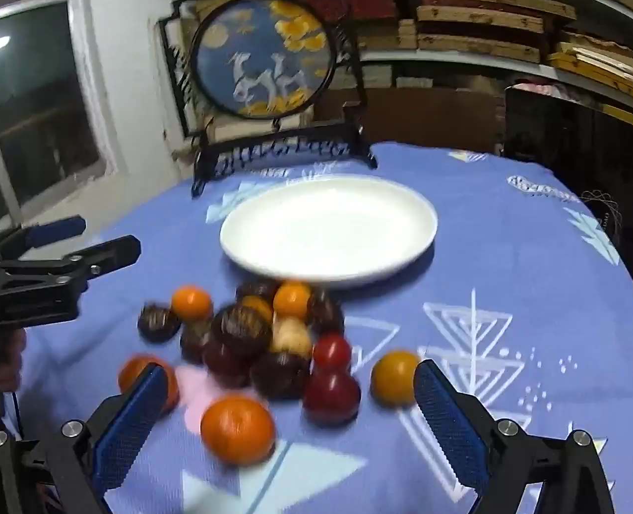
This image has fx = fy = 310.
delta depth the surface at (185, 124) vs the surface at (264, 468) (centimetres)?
42.8 cm.
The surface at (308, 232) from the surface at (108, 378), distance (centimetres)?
28.7 cm.
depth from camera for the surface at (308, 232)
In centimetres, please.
39.0 cm.
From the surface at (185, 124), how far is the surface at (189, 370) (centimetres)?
55.5 cm.
